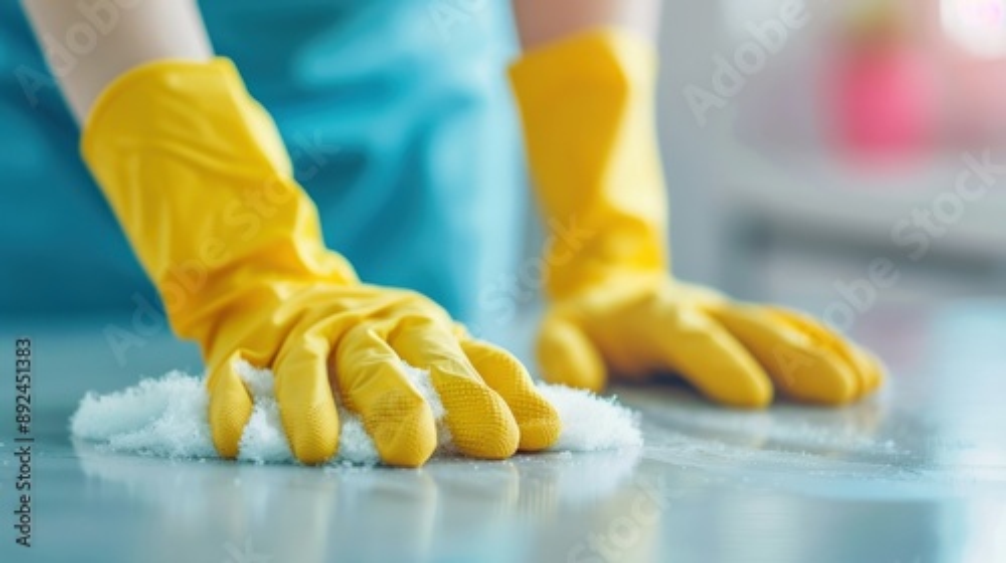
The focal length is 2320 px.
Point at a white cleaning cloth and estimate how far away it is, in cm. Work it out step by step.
Pixel: (264, 433)
Edges: (71, 421), (638, 425)
Span in the image = √((638 − 71)² + (425 − 421)²) = 567 px
Real span ≈ 22.6 cm
Depth = focal length × real span / span in the image = 2320 × 22.6 / 567 = 92.5 cm
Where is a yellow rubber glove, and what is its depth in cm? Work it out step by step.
Pixel: (284, 280)
Edges: (99, 99), (501, 457)
Span in the image = √((501 − 99)² + (457 − 99)²) = 538 px
Real span ≈ 23.2 cm
Depth = focal length × real span / span in the image = 2320 × 23.2 / 538 = 100.0 cm
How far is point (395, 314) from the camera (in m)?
0.961
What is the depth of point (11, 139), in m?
1.289
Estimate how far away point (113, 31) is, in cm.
100.7
